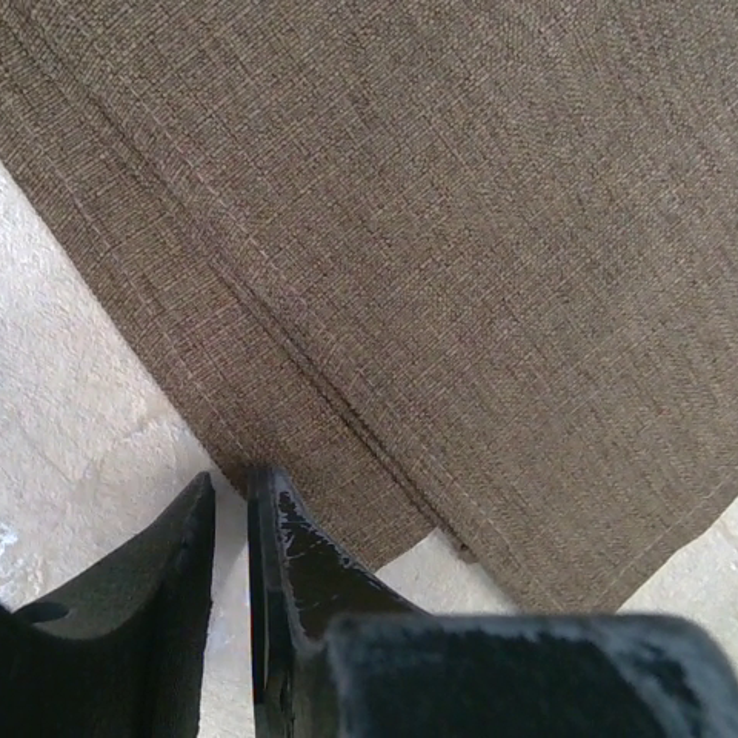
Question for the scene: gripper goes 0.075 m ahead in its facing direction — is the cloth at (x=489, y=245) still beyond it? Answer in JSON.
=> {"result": false}
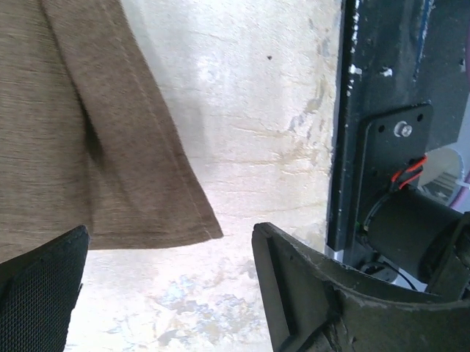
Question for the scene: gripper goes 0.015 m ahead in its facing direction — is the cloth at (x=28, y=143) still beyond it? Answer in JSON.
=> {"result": true}
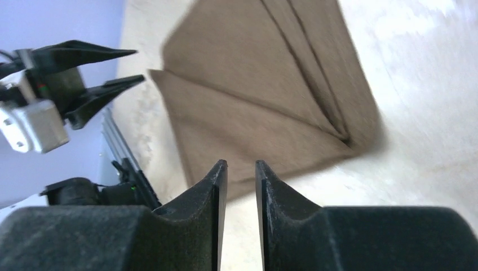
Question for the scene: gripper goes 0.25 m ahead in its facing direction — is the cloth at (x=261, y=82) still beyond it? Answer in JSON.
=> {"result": false}
